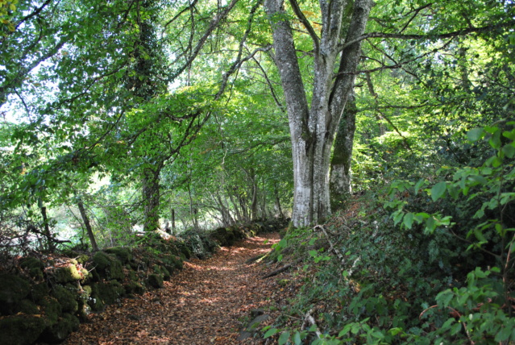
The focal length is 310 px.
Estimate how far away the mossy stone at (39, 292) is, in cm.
431.2
